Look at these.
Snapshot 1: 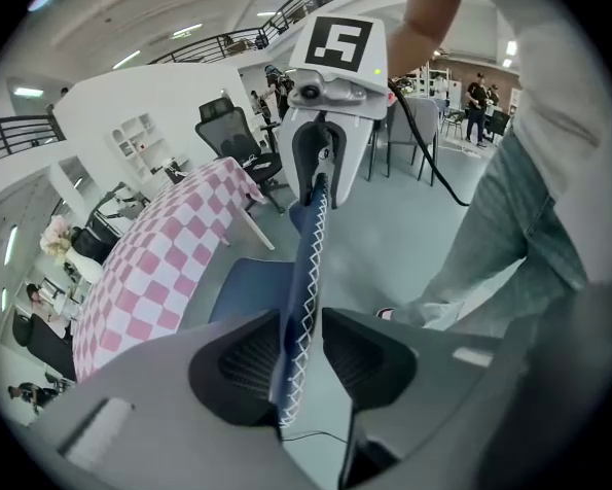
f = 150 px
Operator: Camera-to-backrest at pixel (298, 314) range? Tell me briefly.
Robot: It's 0.099 m away.
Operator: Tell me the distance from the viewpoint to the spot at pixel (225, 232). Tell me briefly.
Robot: It's 1.491 m away.
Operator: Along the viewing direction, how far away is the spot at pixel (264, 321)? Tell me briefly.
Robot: Roughly 0.079 m.
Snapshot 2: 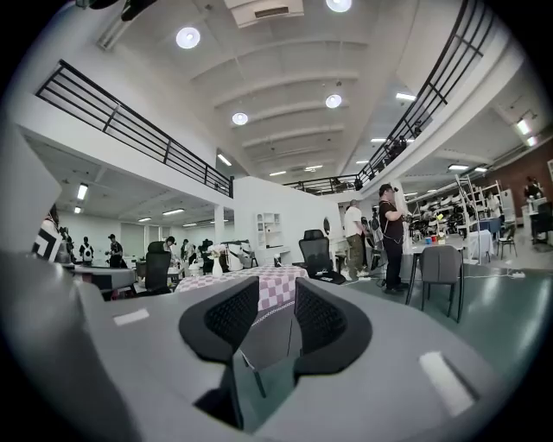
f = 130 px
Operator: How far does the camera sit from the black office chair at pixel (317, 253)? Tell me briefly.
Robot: Looks like 2.028 m.
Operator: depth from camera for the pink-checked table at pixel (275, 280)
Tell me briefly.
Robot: It's roughly 1.043 m from the lens.
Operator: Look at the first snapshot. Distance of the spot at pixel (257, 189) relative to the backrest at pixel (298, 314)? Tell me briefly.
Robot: Close to 0.878 m.
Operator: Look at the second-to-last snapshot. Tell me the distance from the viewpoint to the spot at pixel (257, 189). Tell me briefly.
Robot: The depth is 0.847 m.
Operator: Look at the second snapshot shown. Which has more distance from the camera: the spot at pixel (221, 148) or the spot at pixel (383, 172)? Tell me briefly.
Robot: That's the spot at pixel (221, 148).
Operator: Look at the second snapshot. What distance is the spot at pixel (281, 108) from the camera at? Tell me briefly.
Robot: Roughly 4.307 m from the viewpoint.
